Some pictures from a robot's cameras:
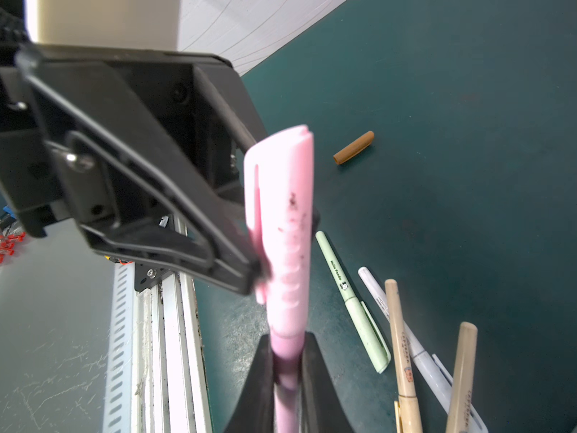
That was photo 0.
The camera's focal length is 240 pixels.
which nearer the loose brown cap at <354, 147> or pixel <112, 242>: pixel <112, 242>
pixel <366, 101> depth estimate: 36.7 centimetres
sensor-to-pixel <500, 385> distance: 17.9 centimetres
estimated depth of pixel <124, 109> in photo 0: 7.2 centimetres
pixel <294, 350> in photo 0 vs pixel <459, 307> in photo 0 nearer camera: pixel <294, 350> in photo 0
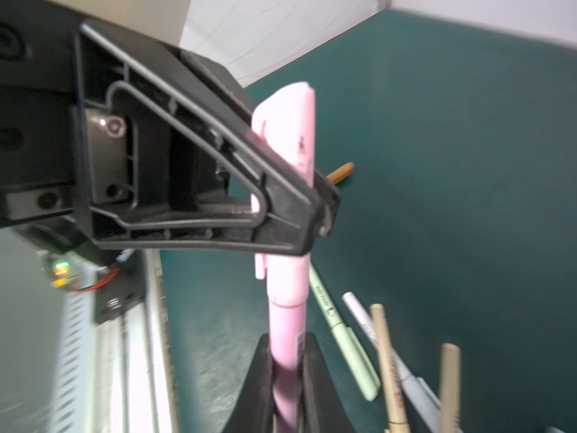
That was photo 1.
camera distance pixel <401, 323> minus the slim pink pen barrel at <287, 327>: 15.7 centimetres
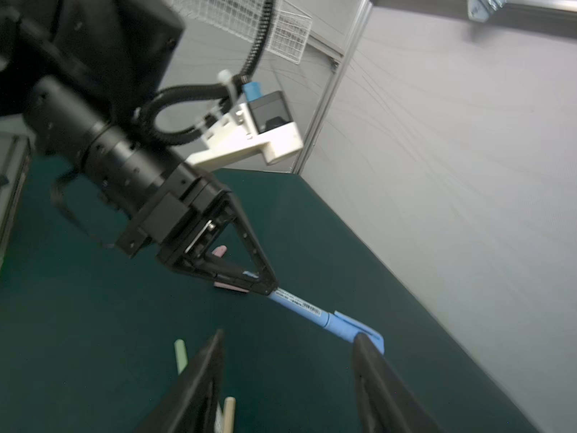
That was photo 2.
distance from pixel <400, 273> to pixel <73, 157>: 68.8 centimetres
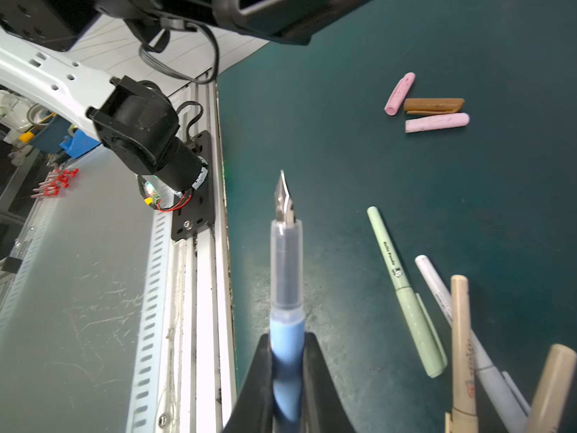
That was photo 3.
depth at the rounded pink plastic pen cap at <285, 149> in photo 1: 5.9 centimetres
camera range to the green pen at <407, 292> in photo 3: 20.0 centimetres
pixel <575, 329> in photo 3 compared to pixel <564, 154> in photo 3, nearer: pixel <575, 329> in photo 3
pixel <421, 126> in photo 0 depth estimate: 30.9 centimetres
